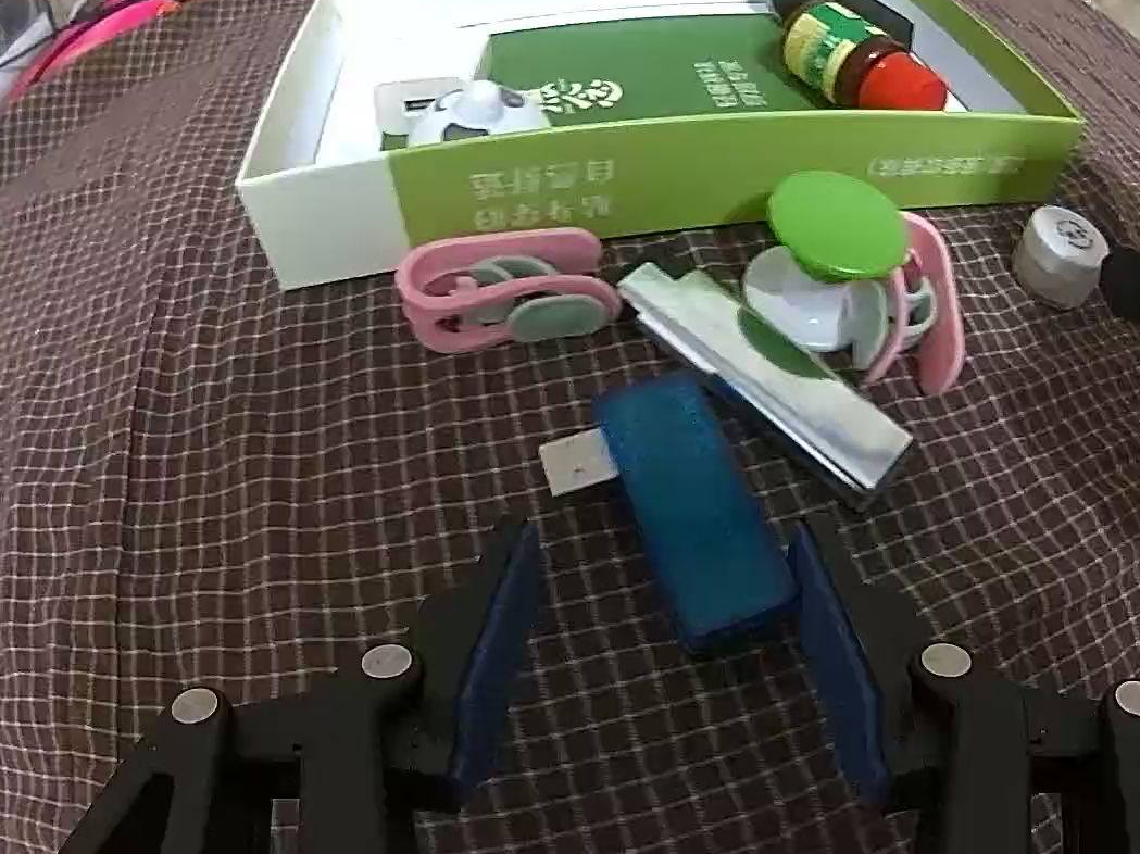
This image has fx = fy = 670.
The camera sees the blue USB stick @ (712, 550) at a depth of 11.1 cm.
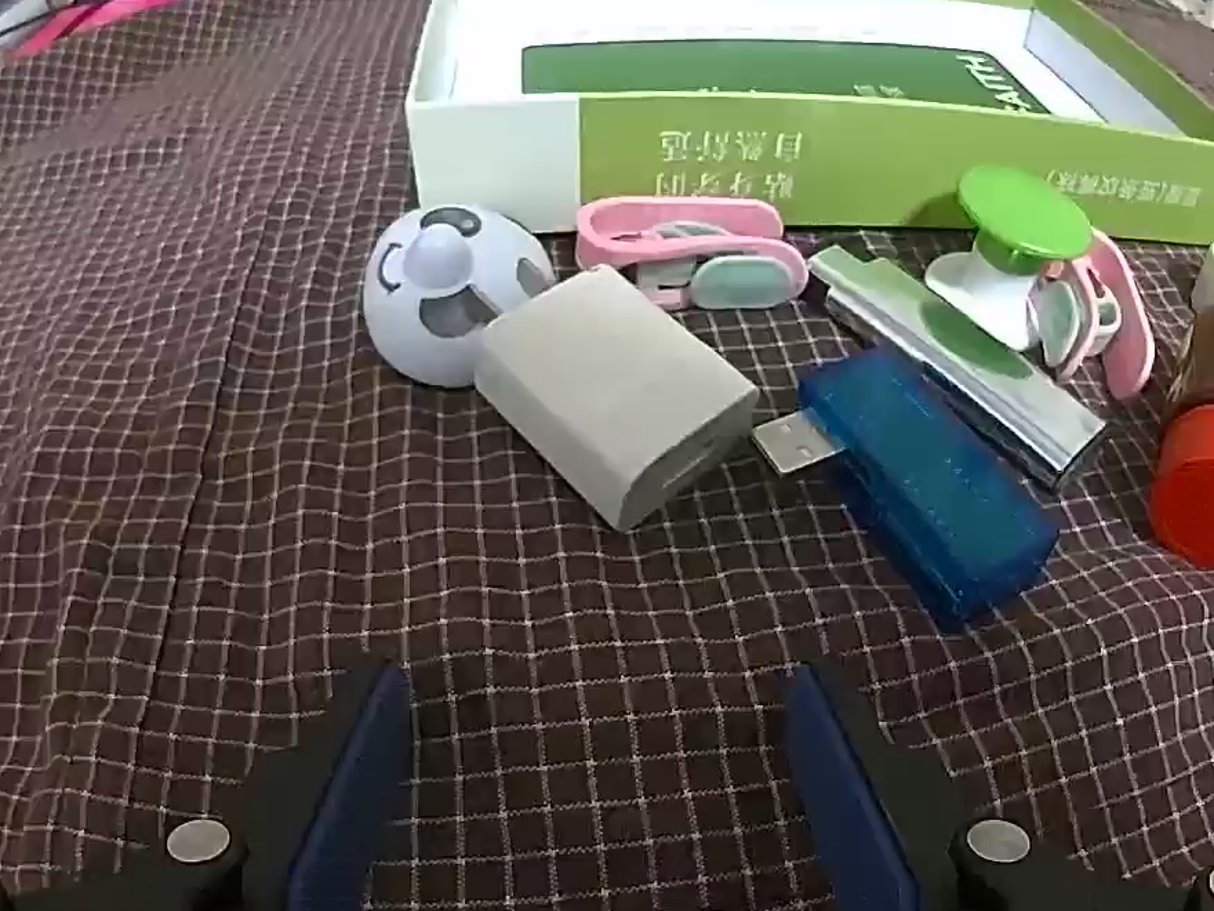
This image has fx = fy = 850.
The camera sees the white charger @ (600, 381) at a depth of 13.9 cm.
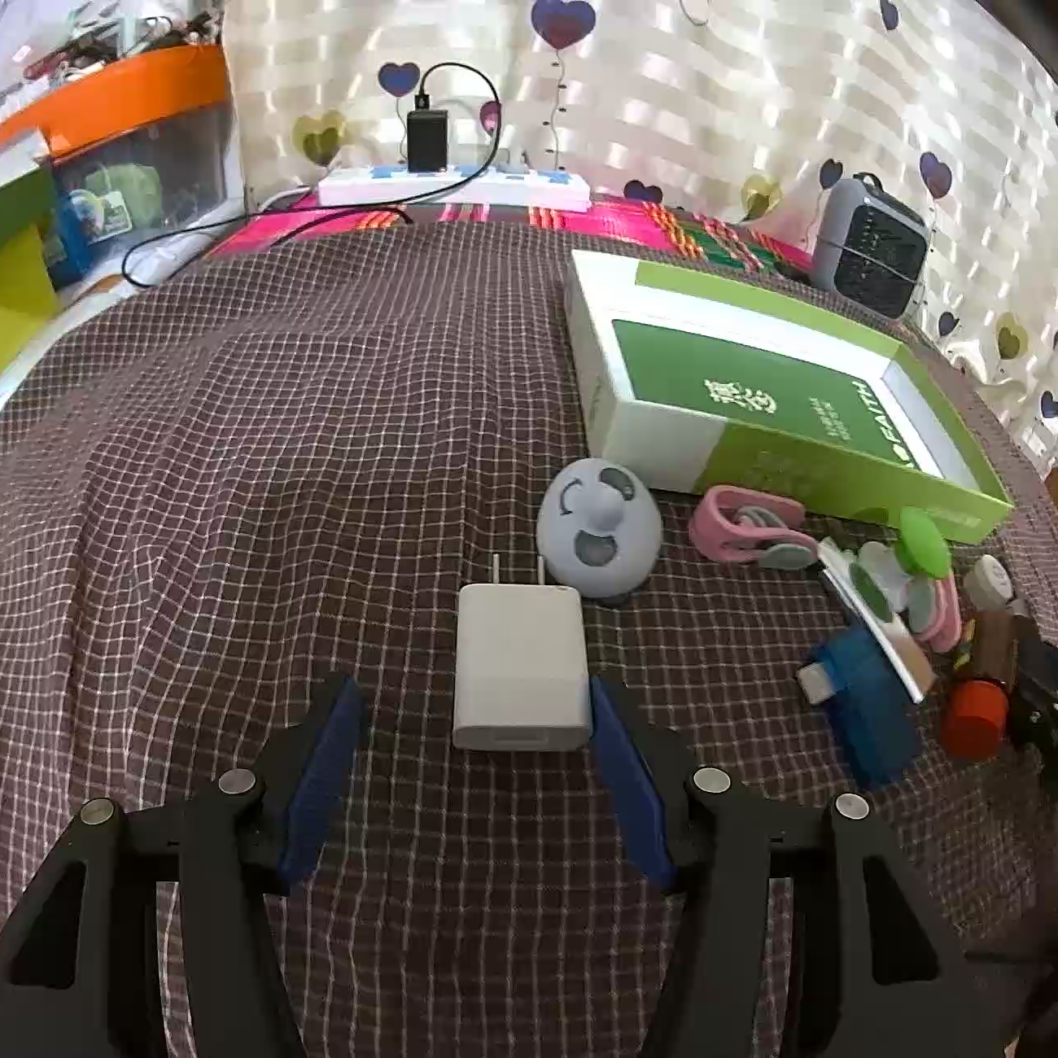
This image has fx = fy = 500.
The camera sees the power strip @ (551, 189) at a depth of 36.2 cm.
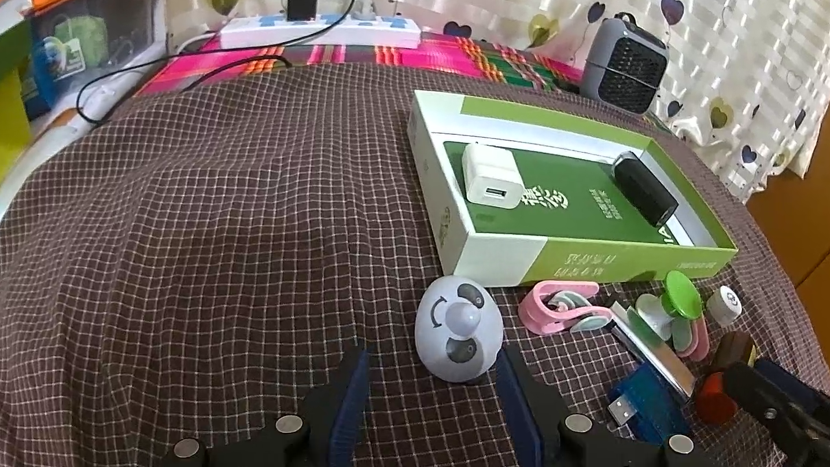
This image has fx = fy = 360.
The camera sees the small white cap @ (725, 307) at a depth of 18.7 cm.
